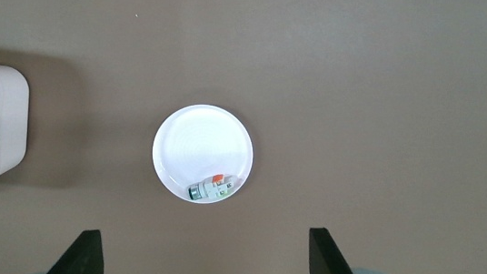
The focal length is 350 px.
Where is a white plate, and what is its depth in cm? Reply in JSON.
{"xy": [202, 142], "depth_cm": 65.5}
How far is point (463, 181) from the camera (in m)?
0.643
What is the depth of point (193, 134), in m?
0.654
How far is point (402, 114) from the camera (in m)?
0.636
